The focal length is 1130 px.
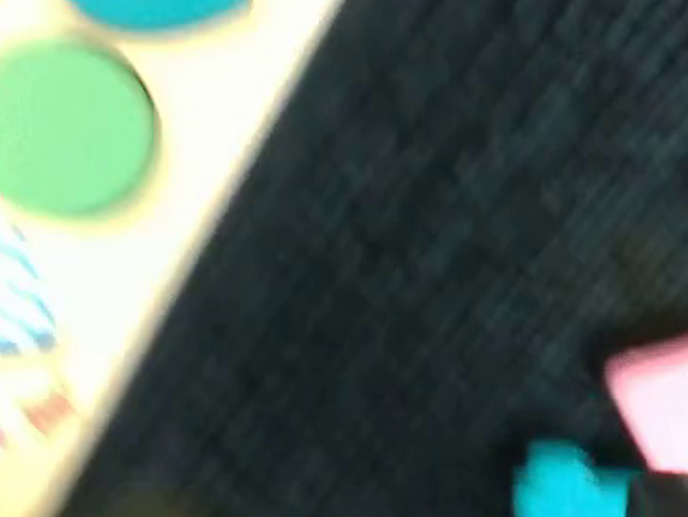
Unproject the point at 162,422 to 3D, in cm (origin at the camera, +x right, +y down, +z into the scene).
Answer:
(-3.2, 2.9, 20.6)

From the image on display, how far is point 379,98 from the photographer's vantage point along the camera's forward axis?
7.76 inches

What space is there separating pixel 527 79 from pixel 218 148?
0.180 ft

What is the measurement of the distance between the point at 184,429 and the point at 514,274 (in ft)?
0.214

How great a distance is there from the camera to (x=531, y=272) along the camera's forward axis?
197 mm

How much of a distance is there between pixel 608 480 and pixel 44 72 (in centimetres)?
12.0

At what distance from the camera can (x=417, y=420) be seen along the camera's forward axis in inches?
7.93

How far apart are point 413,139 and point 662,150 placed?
43mm

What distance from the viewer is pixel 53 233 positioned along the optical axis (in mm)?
205

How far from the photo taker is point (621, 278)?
0.195m

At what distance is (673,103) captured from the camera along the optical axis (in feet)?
0.630

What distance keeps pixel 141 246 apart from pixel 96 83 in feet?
0.095

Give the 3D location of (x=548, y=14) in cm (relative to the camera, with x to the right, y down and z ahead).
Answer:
(3.5, -4.2, 19.3)

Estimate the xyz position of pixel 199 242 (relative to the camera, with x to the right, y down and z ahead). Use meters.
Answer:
(-0.025, -0.003, 0.202)

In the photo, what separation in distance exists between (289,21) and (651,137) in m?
0.065

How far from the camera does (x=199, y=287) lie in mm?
203

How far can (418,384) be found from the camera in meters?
0.201

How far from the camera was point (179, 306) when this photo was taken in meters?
0.204
